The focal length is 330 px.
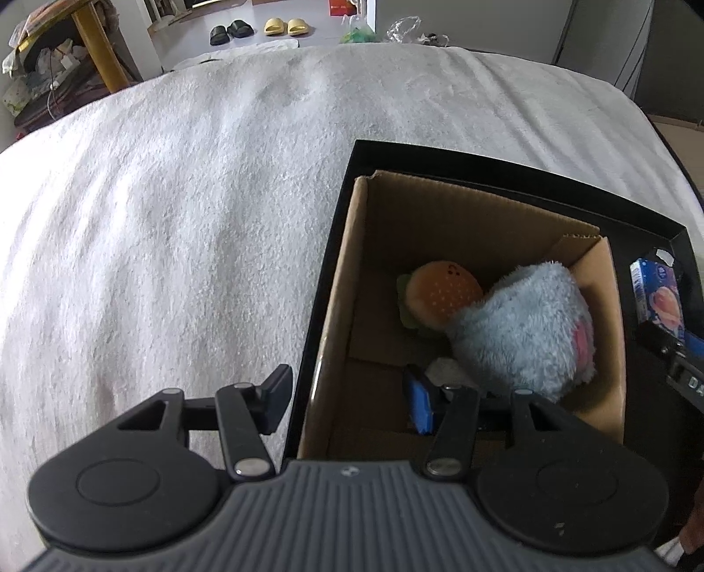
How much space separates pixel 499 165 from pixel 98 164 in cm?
50.7

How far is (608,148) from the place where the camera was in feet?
1.02

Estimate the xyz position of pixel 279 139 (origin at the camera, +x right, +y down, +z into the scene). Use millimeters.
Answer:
(-75, -167, 325)

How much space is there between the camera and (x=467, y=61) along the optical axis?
384 millimetres

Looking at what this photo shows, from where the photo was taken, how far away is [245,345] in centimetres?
22.5

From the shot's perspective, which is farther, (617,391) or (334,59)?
(334,59)

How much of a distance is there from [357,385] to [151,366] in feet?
0.53

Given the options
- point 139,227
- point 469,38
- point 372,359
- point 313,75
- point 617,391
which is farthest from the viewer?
point 469,38

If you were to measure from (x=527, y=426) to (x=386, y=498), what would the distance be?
0.04 metres

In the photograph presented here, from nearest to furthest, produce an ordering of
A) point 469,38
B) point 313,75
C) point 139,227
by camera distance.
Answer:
point 139,227 → point 313,75 → point 469,38

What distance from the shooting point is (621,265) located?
23.6 centimetres

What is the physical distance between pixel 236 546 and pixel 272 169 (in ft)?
1.04

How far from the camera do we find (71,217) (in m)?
0.31

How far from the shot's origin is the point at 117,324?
0.24 meters

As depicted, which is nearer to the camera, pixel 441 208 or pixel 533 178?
pixel 441 208

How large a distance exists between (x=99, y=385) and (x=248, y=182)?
0.24 meters

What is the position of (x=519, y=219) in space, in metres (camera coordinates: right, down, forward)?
(0.093, -0.039, 0.157)

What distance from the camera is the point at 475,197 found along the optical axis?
0.15 meters

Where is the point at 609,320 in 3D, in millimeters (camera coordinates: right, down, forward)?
(137, 15, 130)

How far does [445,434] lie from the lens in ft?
0.23

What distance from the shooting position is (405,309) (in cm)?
19.7

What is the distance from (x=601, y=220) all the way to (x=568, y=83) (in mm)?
318

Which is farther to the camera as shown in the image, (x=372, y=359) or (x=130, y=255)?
(x=130, y=255)
